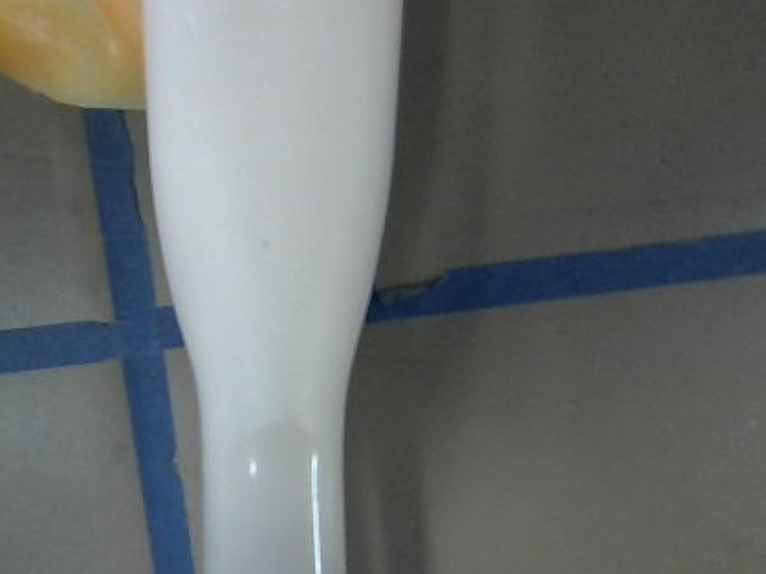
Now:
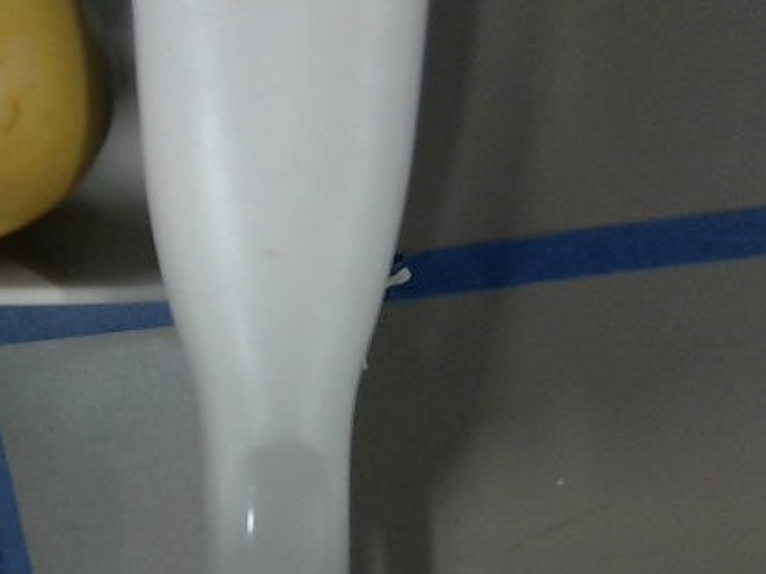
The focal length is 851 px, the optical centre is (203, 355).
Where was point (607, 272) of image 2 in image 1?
out of view
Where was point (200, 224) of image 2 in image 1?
moved
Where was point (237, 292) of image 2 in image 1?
moved
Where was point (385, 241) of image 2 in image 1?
moved
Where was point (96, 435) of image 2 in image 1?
out of view
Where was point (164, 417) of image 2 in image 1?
out of view
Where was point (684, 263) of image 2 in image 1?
out of view
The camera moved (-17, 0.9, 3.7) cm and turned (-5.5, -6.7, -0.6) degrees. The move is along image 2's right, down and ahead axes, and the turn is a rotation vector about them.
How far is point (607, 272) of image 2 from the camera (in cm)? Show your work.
In image 1: out of view, so can't triangulate
Estimated depth ≈ 17.1 cm
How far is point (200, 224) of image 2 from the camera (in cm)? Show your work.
In image 1: it moved, so can't triangulate
Estimated depth ≈ 11.9 cm
